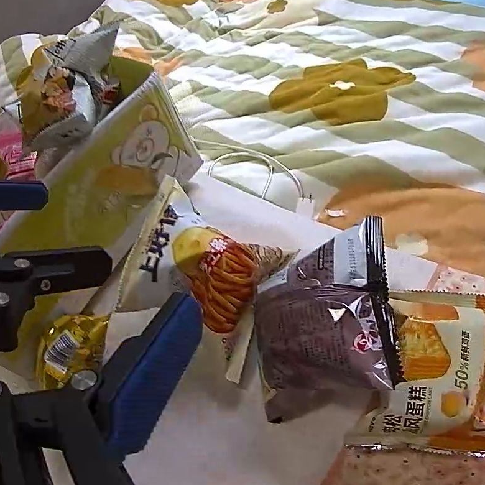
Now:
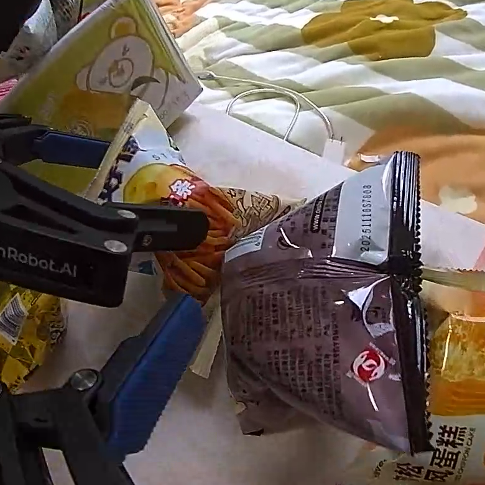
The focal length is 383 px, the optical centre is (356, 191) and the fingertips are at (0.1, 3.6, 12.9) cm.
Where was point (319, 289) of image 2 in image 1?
[328, 302]
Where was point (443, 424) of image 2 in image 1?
[410, 385]
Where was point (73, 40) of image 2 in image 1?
[110, 124]
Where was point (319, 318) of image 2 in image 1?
[330, 319]
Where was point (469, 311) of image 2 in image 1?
[421, 315]
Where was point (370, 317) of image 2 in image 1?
[360, 316]
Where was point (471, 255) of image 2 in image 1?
[423, 282]
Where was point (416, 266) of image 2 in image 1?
[385, 287]
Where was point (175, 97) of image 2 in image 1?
[183, 169]
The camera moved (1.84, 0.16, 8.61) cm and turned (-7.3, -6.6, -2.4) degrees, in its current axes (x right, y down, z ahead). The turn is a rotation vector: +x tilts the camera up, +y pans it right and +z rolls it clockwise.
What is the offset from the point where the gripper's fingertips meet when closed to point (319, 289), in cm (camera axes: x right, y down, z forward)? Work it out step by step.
In image 1: (328, 302)
Lens distortion: small
Corrected for the turn = (328, 302) rotated by (7.3, 6.6, 2.4) degrees = (369, 250)
Shift in x = 369 - 319 = 50 px
Pixels from centre = 369 - 356 = 13 px
Depth = (focal length × move right - pixels from centre × move ahead) / shift = (383 × 1.84 - 13 × 8.61) / 50 = (704.72 - 111.93) / 50 = 592.79 / 50 = 11.9 cm
Right of the camera = (x - centre x) × depth / focal length = (319 - 356) × 11.9 / 383 = -1.1 cm
Down from the camera = (y - centre y) × depth / focal length = (289 - 191) × 11.9 / 383 = 3.0 cm
From the fingertips = (right, down, depth) - fingertips = (-1.1, 3.0, 11.9) - (0.1, 3.6, 12.9) = (-1.2, -0.6, -1.0) cm
Between the fingers? yes
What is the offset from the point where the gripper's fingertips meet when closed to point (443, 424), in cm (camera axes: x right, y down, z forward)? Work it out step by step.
In image 1: (410, 385)
Lens distortion: significant, but it mostly cancels in the depth
Corrected for the turn = (410, 385) rotated by (7.3, 6.6, 2.4) degrees = (445, 333)
Shift in y = 333 - 424 = -91 px
Pixels from centre = 333 - 191 = 142 px
Depth = (focal length × move down - pixels from centre × move ahead) / shift = (383 × 0.16 - 142 × 8.61) / (-91) = (61.28 - 1222.62) / (-91) = -1161.34 / (-91) = 12.8 cm
Right of the camera ≈ 3.4 cm
Down from the camera ≈ 9.2 cm
From the fingertips = (right, down, depth) - fingertips = (3.4, 9.2, 12.8) - (0.1, 3.6, 12.9) = (3.3, 5.6, -0.1) cm
Between the fingers? no
